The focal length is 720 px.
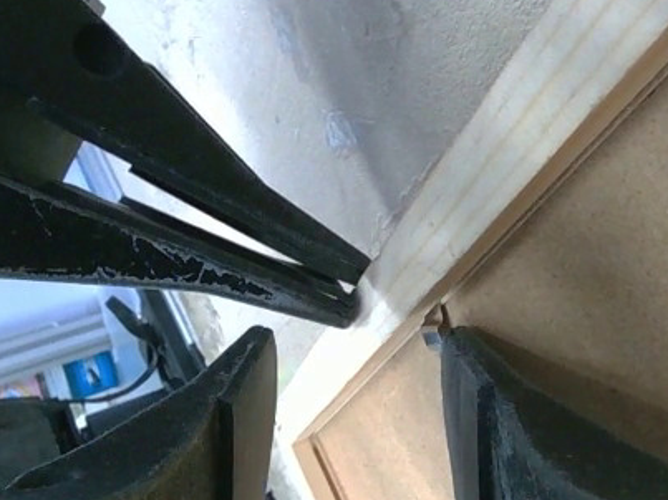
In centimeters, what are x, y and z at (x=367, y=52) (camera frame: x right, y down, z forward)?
(0.8, -4.7, 17.2)

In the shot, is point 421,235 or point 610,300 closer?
point 610,300

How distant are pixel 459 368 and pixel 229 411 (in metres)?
0.045

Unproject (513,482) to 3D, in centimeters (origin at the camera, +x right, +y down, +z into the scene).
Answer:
(2.0, 2.7, 8.0)

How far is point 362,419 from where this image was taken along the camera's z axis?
0.702 feet

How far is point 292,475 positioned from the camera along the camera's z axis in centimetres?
33.7

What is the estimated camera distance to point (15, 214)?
120mm

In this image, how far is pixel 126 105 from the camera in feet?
0.414

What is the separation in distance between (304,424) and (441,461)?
6.9cm

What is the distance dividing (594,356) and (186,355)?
353mm

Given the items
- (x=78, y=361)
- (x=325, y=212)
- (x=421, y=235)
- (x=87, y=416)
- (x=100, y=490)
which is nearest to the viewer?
(x=100, y=490)

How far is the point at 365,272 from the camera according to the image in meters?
0.164

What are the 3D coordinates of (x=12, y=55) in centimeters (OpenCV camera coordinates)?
(-4.8, -2.9, 11.1)

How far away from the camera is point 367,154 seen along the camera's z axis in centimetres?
18.6

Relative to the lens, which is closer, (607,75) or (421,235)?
(607,75)

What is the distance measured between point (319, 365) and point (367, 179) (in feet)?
0.184

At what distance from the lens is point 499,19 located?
0.424 ft

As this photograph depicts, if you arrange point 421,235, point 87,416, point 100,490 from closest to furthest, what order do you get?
point 100,490 → point 421,235 → point 87,416

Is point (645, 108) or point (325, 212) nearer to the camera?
point (645, 108)

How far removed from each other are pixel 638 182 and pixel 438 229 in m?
0.040

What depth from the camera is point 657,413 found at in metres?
0.111

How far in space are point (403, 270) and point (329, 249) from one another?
0.060 feet

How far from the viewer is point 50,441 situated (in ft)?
1.307
